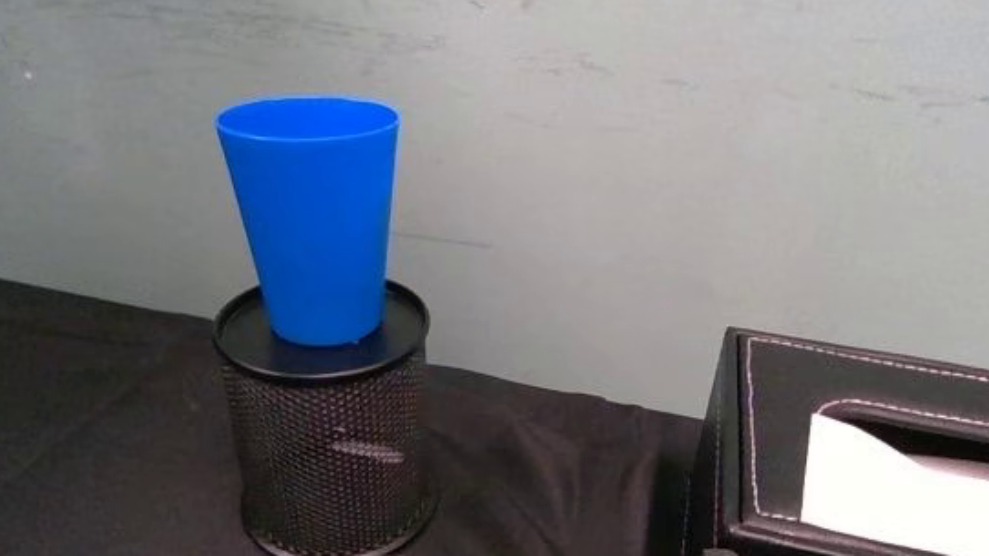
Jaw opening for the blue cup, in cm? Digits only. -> 5.1
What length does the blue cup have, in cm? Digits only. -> 9.5
